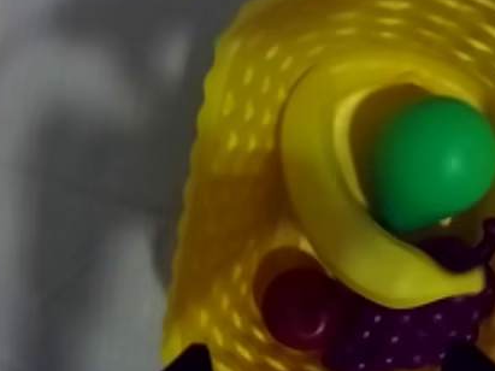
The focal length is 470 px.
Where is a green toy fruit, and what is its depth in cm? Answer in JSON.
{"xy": [436, 148], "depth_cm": 22.6}
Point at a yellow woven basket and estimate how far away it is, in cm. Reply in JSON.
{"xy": [432, 15], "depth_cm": 20.3}
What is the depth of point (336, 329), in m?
0.25
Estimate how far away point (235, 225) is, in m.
0.24
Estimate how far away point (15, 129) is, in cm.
28.7
